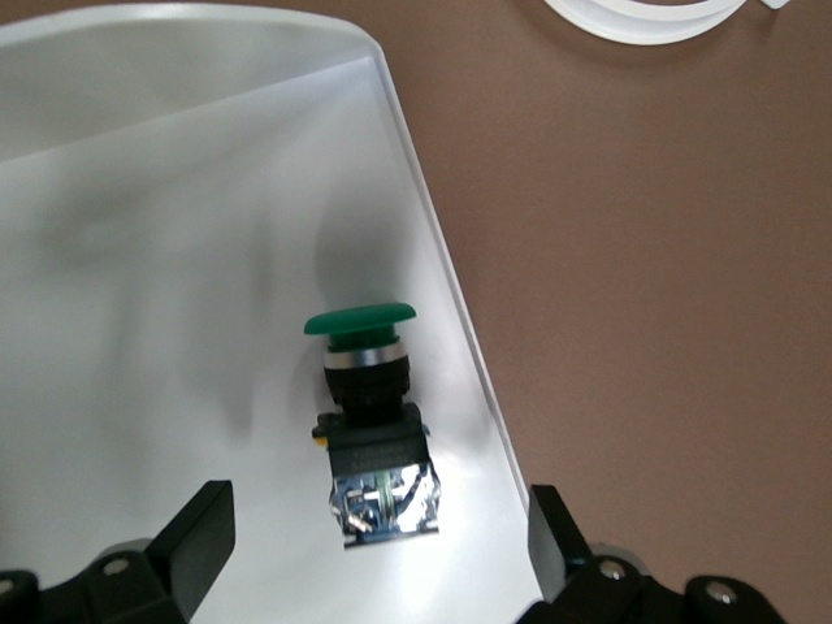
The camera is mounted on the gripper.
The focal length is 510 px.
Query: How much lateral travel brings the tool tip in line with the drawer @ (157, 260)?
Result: To line the gripper up with the drawer @ (157, 260), it needs to move 90 millimeters left.
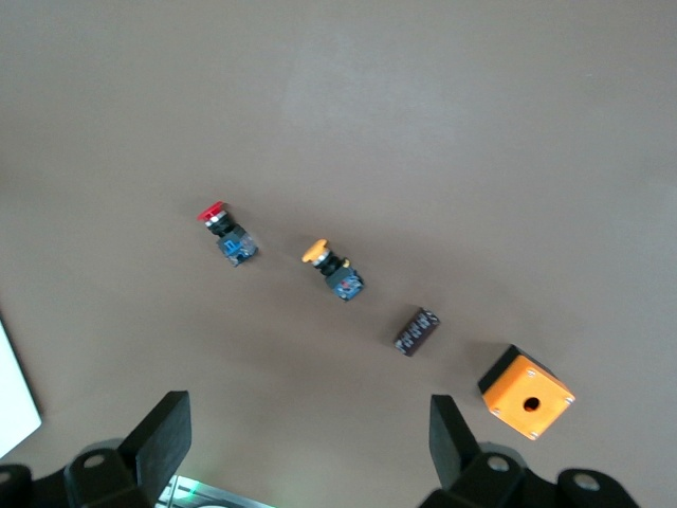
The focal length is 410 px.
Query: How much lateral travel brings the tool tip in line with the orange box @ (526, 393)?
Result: To line the gripper up with the orange box @ (526, 393), it needs to move 240 millimeters right.
